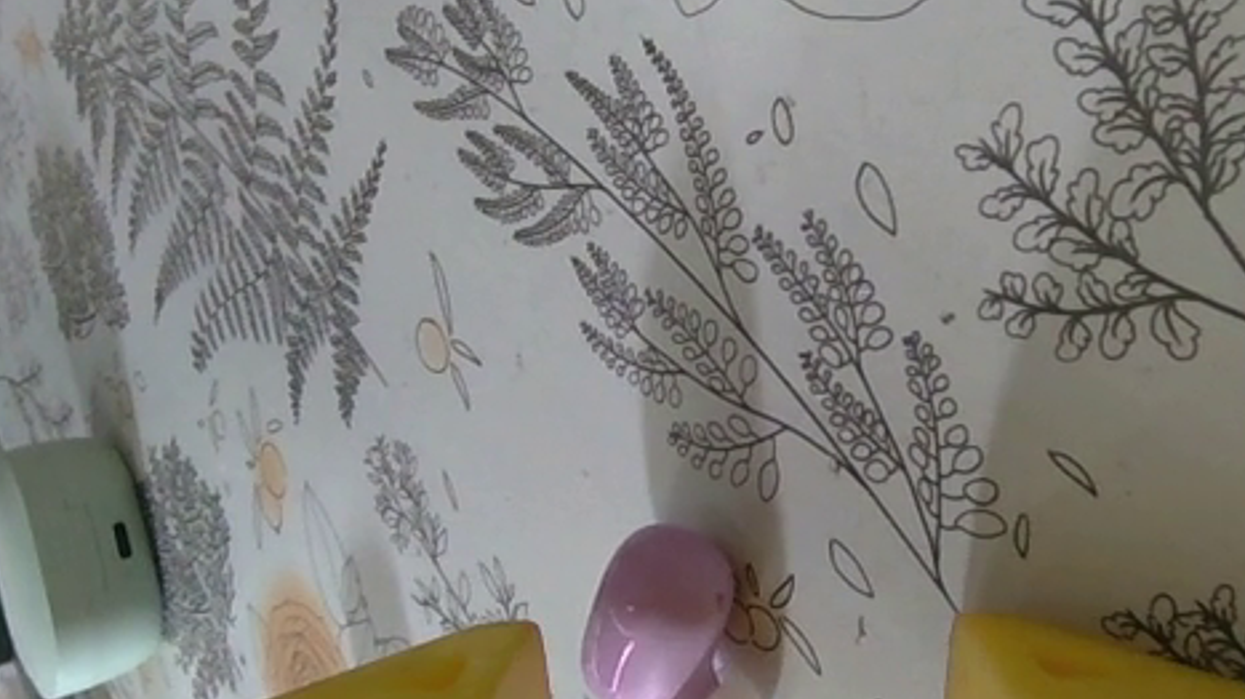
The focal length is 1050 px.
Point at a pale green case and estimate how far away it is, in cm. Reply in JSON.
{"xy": [73, 566], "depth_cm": 23.2}
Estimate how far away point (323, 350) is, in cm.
17.5
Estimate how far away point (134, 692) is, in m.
0.275
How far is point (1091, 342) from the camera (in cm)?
8.4
